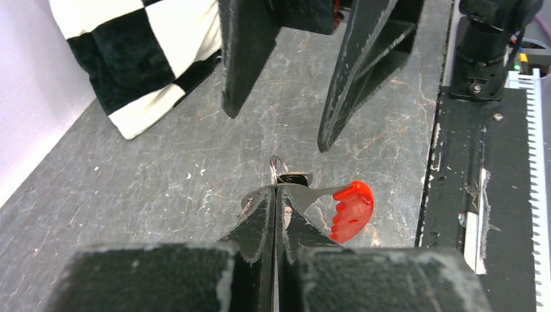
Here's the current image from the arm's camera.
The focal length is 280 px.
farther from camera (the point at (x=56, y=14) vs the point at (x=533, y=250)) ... point at (x=56, y=14)
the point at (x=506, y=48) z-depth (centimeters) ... 45.5
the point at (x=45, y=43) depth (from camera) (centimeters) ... 56.7
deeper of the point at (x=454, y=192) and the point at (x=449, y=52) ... point at (x=449, y=52)
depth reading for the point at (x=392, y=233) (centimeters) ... 35.3
